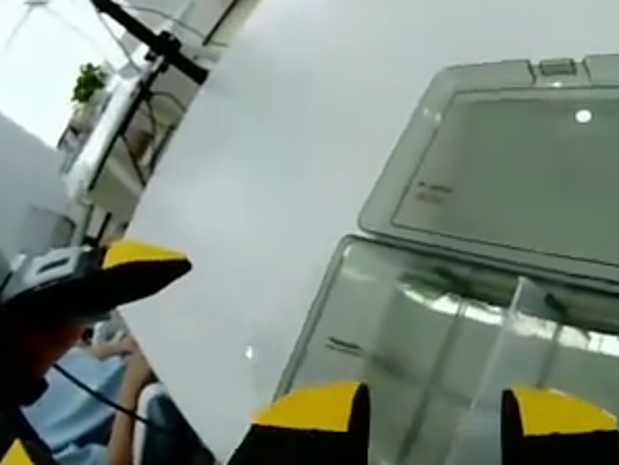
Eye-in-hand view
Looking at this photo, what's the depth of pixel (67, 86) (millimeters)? approximately 4060 mm
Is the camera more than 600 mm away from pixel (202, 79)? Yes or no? yes
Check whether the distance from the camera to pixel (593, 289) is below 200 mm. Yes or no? yes
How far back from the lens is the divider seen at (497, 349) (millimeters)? approximately 138 mm
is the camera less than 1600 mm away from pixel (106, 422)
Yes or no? yes
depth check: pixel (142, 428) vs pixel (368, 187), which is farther pixel (142, 428)
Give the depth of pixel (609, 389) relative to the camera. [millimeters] approximately 140 mm
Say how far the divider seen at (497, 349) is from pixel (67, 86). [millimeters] approximately 5032 mm
